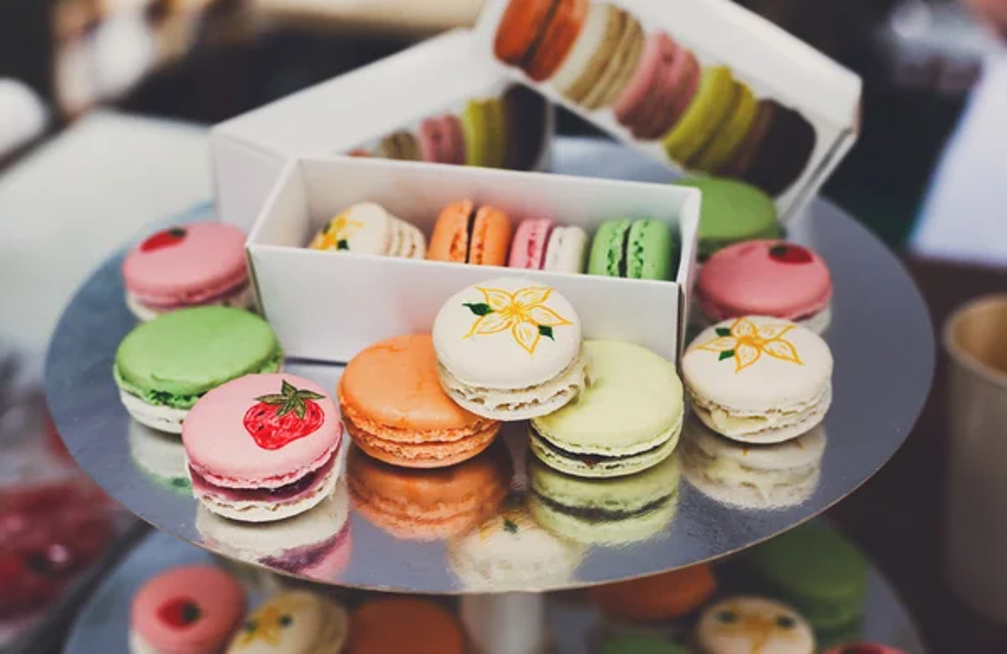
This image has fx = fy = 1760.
Is the macaron with yellow flower design at (509, 349)'s width under 2 cm? True or false? -> False
check: width of the pale green macaron at (615, 415) < 2.7 cm? True or false? -> False
how long the macaron at (188, 361) in real life
Answer in a sentence. -> I make the macaron at (188, 361) about 4.9 cm.
What is the real-world size of the white cardboard box at (422, 287) at its longest? Tell me briefly. -> Approximately 13.8 cm.
